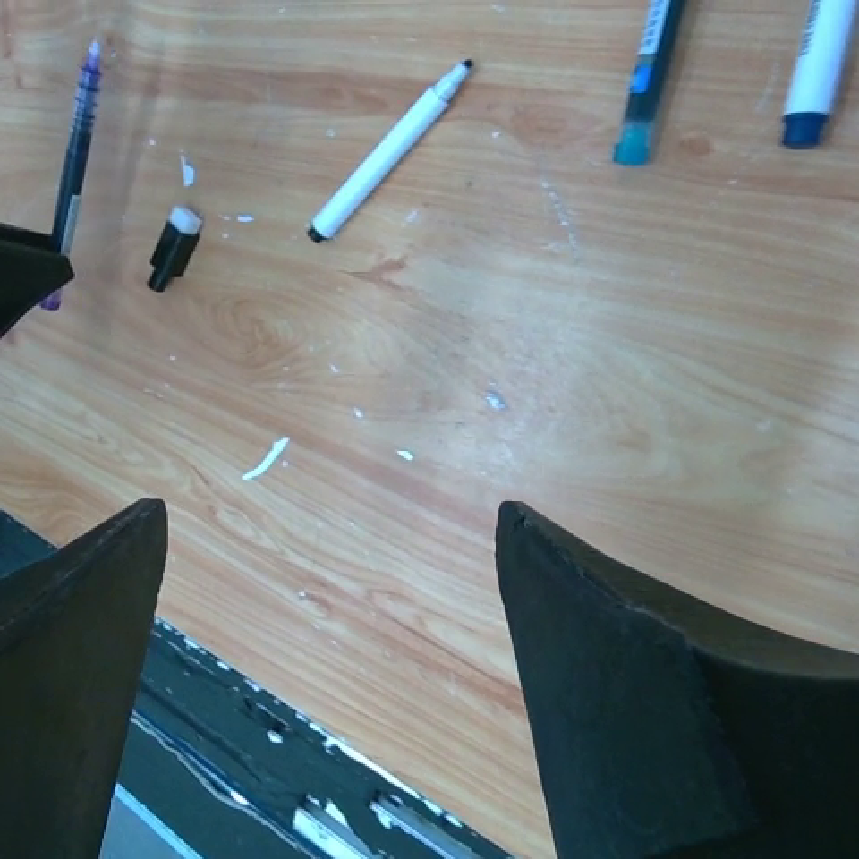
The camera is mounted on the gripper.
If I flick the purple pen near <92, 70> sideways toward whichever left-or-right border of the image is farthest, does it go right or left?
A) left
B) right
B
If a cover slid in from the right edge of the image, would the white pen near <433, 102> be hidden after or before the purple pen near <92, 70>?
A) after
B) before
B
